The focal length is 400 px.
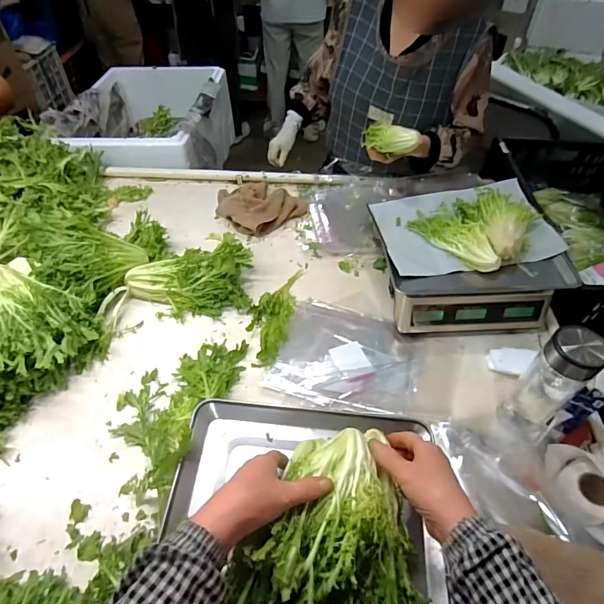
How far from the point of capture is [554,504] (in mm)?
563

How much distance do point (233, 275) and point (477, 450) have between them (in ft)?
1.716

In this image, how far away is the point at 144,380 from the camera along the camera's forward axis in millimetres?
722

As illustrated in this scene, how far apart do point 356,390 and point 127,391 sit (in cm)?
39.9

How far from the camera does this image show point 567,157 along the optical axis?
1.183m

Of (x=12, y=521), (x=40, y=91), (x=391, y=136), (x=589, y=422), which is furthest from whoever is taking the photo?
(x=40, y=91)

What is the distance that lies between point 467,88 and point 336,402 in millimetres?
785

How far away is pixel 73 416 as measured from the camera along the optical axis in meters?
0.680

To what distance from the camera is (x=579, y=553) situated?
492 mm

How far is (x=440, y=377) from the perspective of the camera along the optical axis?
723mm

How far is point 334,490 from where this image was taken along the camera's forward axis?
430 millimetres

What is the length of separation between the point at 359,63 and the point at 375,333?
25.62 inches

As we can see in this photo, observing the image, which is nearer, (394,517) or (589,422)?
(394,517)

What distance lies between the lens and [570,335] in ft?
1.748

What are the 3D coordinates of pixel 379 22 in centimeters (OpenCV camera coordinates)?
(17.8, -64.3, 93.1)

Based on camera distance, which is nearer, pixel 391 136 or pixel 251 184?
pixel 391 136

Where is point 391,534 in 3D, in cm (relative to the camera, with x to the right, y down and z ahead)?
(9.6, 24.9, 43.4)

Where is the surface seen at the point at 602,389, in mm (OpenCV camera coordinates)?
(422, 123, 569)

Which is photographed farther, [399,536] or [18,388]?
[18,388]

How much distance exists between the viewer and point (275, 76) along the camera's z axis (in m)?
2.535

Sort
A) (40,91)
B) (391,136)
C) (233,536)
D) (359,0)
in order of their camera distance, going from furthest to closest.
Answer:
(40,91)
(359,0)
(391,136)
(233,536)

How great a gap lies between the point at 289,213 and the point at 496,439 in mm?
660

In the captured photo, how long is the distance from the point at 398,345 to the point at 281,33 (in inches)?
91.83
